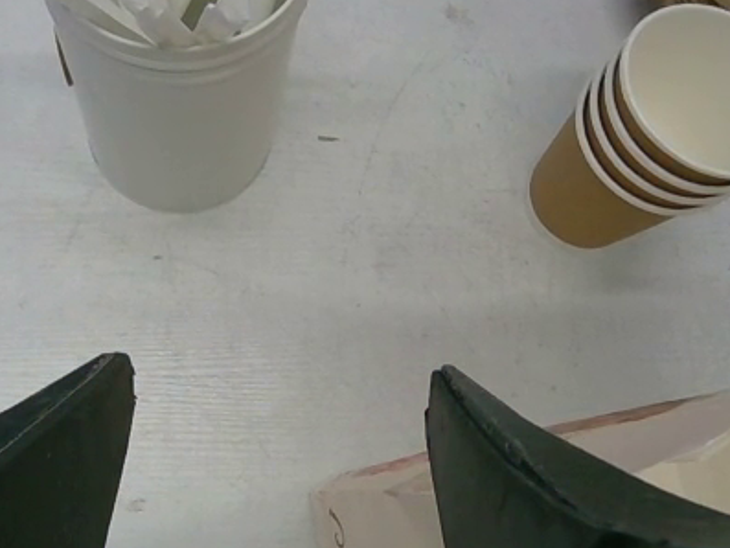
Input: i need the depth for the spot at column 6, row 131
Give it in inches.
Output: Approximately 15.5 in.
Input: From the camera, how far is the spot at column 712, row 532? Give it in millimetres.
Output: I'd estimate 69 mm.
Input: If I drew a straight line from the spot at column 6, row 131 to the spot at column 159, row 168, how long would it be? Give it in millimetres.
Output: Somewhere around 113 mm.
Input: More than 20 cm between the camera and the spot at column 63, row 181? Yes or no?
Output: Yes.
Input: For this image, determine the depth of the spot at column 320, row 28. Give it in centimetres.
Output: 45.8 cm from the camera.
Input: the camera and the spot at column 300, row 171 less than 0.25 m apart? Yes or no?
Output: No.
